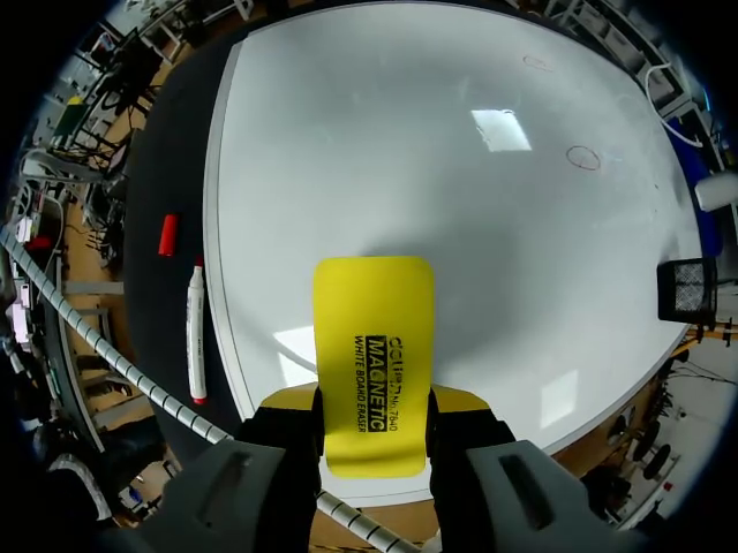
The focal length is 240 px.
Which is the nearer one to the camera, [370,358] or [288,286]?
[370,358]

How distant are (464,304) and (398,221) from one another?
2.75 inches

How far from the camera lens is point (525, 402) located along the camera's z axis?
149mm

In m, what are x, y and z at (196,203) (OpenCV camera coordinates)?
(-0.161, -0.071, 0.167)

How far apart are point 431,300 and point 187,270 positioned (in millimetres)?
203

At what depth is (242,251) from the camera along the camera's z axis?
0.16 metres

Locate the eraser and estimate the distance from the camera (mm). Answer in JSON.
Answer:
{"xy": [375, 363], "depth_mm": 86}

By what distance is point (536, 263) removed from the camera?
0.495ft

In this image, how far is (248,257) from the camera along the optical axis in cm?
16.0

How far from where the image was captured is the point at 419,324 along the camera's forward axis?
0.09 m

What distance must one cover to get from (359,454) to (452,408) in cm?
4.6

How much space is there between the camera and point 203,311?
0.16 metres

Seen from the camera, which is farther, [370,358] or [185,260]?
[185,260]

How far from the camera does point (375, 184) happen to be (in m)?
0.16

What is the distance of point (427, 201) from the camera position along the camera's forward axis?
155mm

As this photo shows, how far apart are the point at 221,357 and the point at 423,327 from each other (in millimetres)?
163

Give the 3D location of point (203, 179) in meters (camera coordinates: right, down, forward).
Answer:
(-0.157, -0.094, 0.167)
